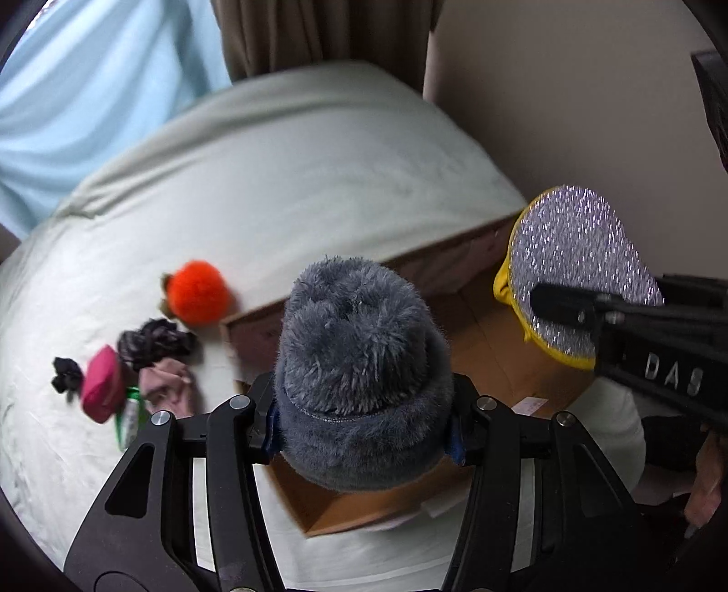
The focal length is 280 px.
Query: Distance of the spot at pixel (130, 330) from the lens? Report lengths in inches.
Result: 11.1 inches
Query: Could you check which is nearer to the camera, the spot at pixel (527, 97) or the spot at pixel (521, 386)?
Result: the spot at pixel (521, 386)
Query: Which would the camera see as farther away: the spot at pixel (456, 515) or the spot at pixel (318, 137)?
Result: the spot at pixel (318, 137)
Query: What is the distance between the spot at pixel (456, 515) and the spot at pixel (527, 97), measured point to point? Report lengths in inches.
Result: 26.3 inches
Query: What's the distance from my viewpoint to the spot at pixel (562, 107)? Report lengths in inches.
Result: 12.7 inches
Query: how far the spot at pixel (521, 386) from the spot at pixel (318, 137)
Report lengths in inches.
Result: 18.5 inches
